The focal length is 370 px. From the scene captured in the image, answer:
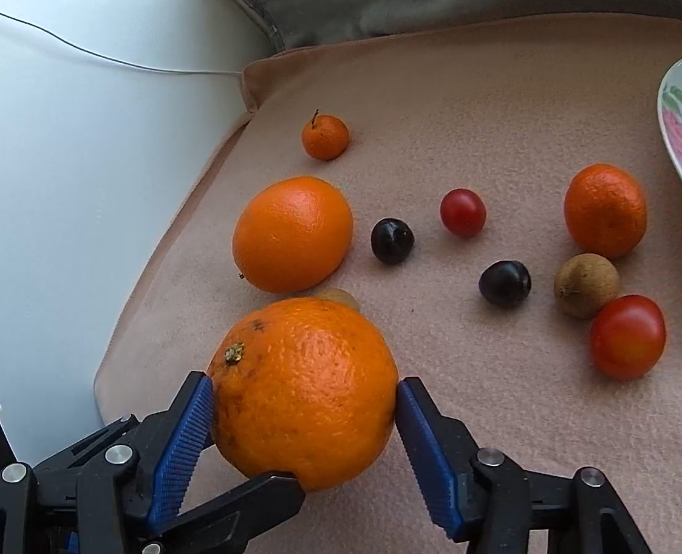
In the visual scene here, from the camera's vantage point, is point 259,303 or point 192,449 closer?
point 192,449

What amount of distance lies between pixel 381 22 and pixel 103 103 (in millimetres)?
286

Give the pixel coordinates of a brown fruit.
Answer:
(339,297)

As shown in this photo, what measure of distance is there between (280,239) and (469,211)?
3.90 inches

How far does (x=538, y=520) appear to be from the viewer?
0.201 feet

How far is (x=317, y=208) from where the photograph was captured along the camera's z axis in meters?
0.20

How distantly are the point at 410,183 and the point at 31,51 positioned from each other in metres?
0.36

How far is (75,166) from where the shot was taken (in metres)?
0.28

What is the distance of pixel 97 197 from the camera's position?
30.7cm

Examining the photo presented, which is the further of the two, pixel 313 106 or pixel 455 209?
pixel 313 106

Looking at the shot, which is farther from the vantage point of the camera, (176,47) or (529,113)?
(176,47)

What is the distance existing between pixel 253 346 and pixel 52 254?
0.30m

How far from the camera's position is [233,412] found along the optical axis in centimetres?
10.4

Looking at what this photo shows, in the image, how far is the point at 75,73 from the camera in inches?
10.01

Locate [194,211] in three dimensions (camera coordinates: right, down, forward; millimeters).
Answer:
(-153, -70, 369)

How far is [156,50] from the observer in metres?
0.31

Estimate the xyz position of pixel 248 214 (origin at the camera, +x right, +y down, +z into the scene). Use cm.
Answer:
(-5.2, -3.6, 20.8)

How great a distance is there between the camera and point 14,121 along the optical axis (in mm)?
220

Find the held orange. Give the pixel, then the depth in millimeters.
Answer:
(304, 390), 100 millimeters
